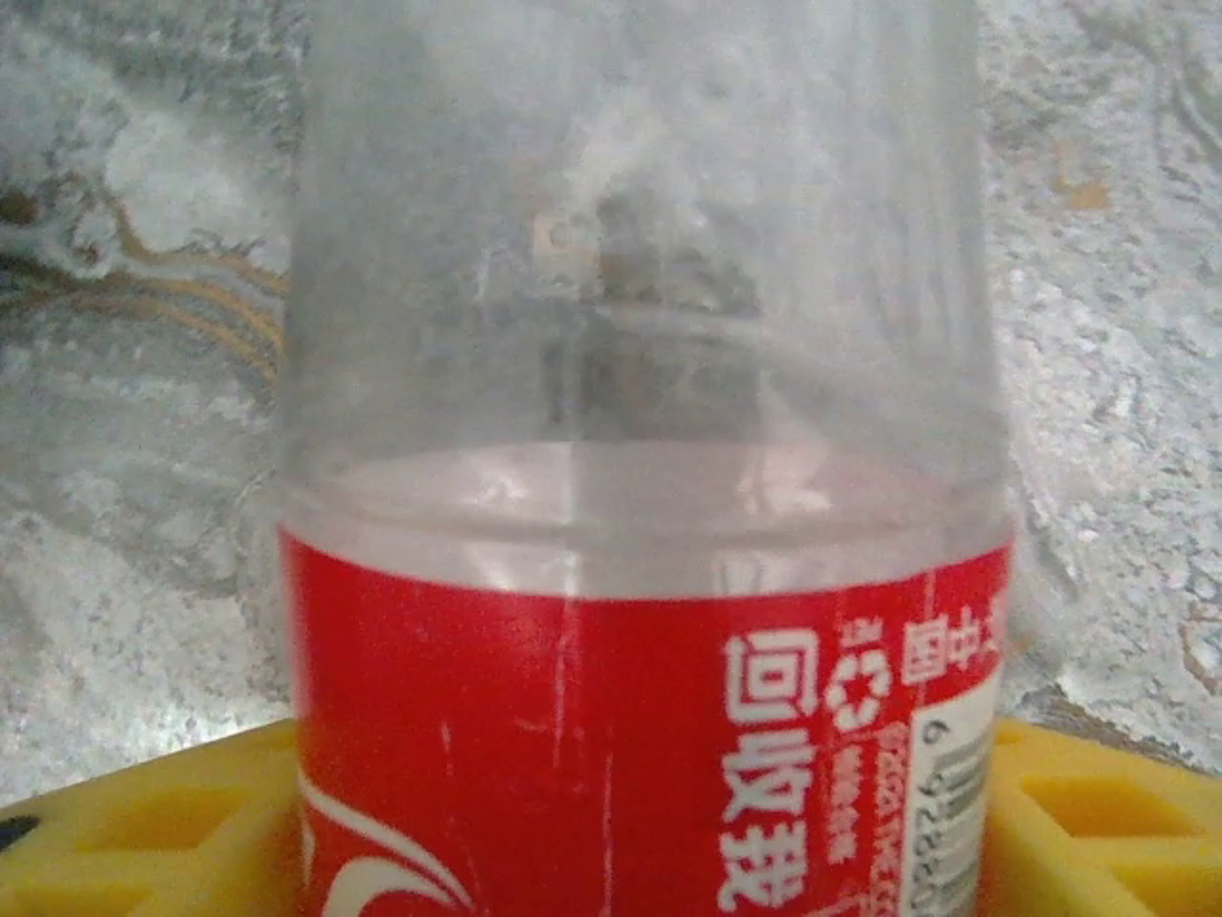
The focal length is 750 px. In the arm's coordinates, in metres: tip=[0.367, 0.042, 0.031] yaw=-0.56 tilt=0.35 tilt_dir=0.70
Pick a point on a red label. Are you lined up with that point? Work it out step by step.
Red label: pixel (520, 755)
Where the gripper would land: (619, 691)
Gap right in the picture ~ -0.012 m
Gap up in the picture ~ 0.021 m (measured parallel to the ground, though from here the point appears below the landing spot)
Picture right, in the arm's axes = (cos(yaw), sin(yaw)) = (cos(-0.56), sin(-0.56)) = (0.847, -0.531)
Picture up, in the arm's axes = (-sin(yaw), cos(yaw)) = (0.531, 0.847)
Move = gap right * picture right + gap up * picture up = -0.012 * (0.847, -0.531) + 0.021 * (0.531, 0.847) = (0.001, 0.024) m
Goal = tip + move = (0.367, 0.042) + (0.001, 0.024) = (0.368, 0.066) m
Length of the move = sqrt(0.001**2 + 0.024**2) = 0.024 m
Lined up (within 0.02 m)? 0.024 >= 0.02, so no
